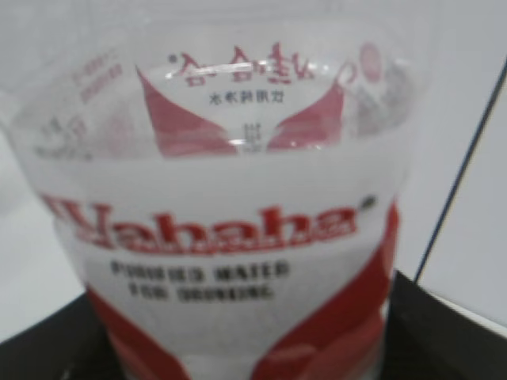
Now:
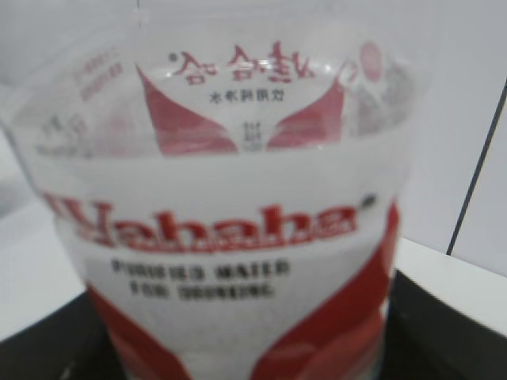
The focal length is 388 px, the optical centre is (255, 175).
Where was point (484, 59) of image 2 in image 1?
[448, 84]
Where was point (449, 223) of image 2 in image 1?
[411, 253]
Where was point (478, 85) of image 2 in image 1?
[442, 112]
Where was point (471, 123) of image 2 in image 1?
[434, 152]
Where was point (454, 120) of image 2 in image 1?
[415, 148]
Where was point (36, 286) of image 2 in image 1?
out of view
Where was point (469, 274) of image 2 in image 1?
hidden
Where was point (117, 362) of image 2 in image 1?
on the gripper
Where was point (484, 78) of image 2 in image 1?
[448, 105]
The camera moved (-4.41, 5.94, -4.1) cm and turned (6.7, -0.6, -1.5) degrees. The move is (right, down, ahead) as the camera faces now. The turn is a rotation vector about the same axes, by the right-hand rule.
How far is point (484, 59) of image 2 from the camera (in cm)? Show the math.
Match in image 1: (448, 84)
Lens distortion: small
Corrected for the turn = (448, 84) rotated by (-6.7, 0.6, 1.5) degrees = (451, 135)
Parallax in y = 135 - 59 = 76 px
Pixels from centre = 135 - 175 = -40 px
Depth = (focal length * move down - pixels from centre * move ahead) / parallax = (388 * 5.94 - (-40) * (-4.1)) / 76 = (2304.72 - 164) / 76 = 2140.72 / 76 = 28.2 cm
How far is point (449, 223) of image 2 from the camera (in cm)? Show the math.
Match in image 1: (411, 253)
Lens distortion: small
Corrected for the turn = (411, 253) rotated by (-6.7, 0.6, 1.5) degrees = (418, 306)
Parallax in y = 306 - 223 = 83 px
Pixels from centre = 306 - 175 = 131 px
Depth = (focal length * move down - pixels from centre * move ahead) / parallax = (388 * 5.94 - 131 * (-4.1)) / 83 = (2304.72 - (-537.1)) / 83 = 2841.82 / 83 = 34.2 cm
